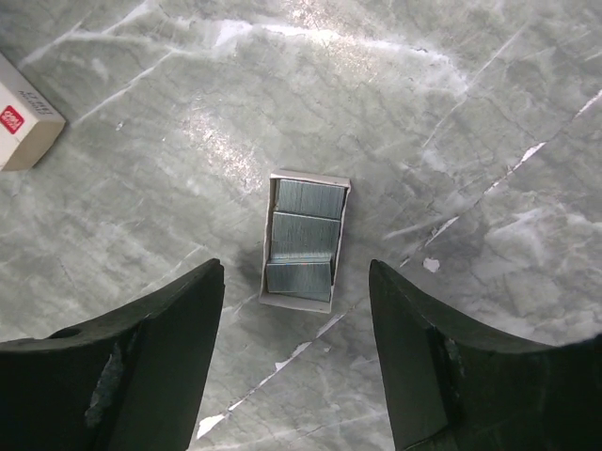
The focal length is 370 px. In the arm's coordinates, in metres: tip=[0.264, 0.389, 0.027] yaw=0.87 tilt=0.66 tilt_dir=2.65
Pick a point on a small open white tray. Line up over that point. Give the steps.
Small open white tray: pixel (303, 239)
Where the gripper would land: (298, 262)
Offset right in the image ≈ 0.002 m
Offset up in the image ≈ 0.010 m
Image right, in the arm's axes = (cos(yaw), sin(yaw)) = (cos(0.87), sin(0.87)) = (0.645, 0.764)
Image up, in the arm's axes = (-sin(yaw), cos(yaw)) = (-0.764, 0.645)
Move = offset right × image right + offset up × image up = 0.002 × (0.645, 0.764) + 0.010 × (-0.764, 0.645) = (-0.006, 0.008) m
New position = tip + move = (0.264, 0.389) + (-0.006, 0.008) = (0.258, 0.397) m
Distance to move = √((-0.006)² + 0.008²) = 0.010 m
Lined up already (within 0.02 m)? 0.010 < 0.02, so yes
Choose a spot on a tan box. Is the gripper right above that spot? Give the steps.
Tan box: pixel (23, 112)
Where the gripper would land: (298, 262)
Offset right in the image ≈ -0.103 m
Offset up in the image ≈ 0.062 m
Image right, in the arm's axes = (cos(yaw), sin(yaw)) = (cos(0.87), sin(0.87)) = (0.645, 0.764)
Image up, in the arm's axes = (-sin(yaw), cos(yaw)) = (-0.764, 0.645)
Move = offset right × image right + offset up × image up = -0.103 × (0.645, 0.764) + 0.062 × (-0.764, 0.645) = (-0.114, -0.039) m
New position = tip + move = (0.264, 0.389) + (-0.114, -0.039) = (0.150, 0.350) m
Distance to move = √((-0.114)² + (-0.039)²) = 0.120 m
Lined up (within 0.02 m)? 0.120 ≥ 0.02, so no
